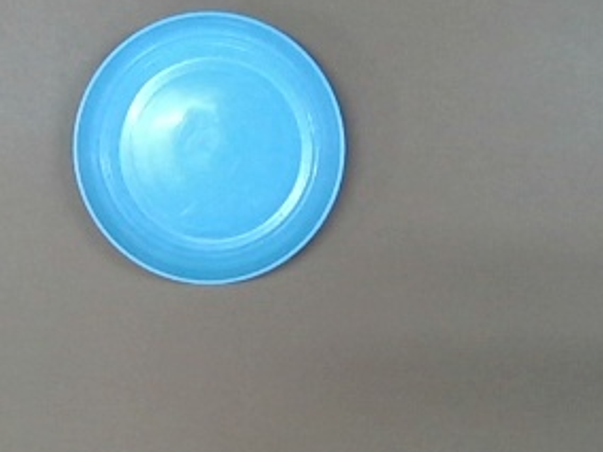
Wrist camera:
The distance between the lens and the blue plate near (211, 136) is 62.3 centimetres.
The span of the blue plate near (211, 136) from edge to edge is 19.8 centimetres.
